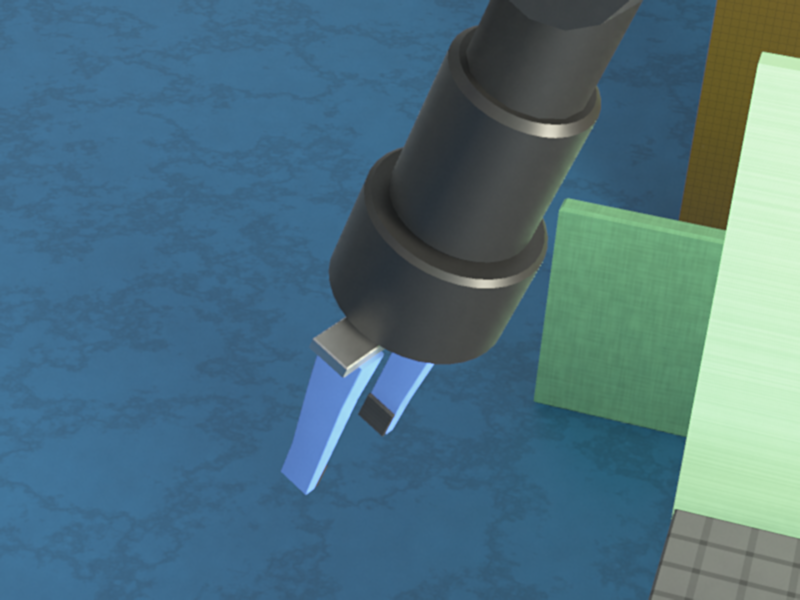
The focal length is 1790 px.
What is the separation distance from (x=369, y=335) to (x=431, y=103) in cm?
9.7

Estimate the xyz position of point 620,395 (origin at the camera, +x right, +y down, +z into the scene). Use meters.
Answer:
(0.289, 0.125, 2.349)

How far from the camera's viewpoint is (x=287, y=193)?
112.13 inches

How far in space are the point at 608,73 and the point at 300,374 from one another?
1.180 metres

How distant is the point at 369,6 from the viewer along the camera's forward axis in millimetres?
3530

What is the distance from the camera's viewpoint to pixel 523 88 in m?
0.594

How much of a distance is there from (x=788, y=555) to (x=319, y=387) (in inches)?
20.09

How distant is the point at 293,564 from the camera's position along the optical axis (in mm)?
2080

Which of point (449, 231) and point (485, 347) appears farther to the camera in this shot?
point (485, 347)

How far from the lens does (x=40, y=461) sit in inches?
87.08

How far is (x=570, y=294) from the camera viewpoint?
2297mm

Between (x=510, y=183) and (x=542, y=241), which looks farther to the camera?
(x=542, y=241)

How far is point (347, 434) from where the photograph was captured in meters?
2.306

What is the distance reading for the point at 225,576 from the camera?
6.738 ft

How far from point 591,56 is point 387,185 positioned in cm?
10.7

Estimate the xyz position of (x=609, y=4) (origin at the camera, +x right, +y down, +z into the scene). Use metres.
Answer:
(0.064, -0.090, 0.545)

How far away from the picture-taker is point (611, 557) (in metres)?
2.132

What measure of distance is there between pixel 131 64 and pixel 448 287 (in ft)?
8.720

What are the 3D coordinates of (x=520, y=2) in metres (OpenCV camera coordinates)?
(0.038, -0.093, 0.564)

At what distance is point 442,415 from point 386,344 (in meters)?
1.694
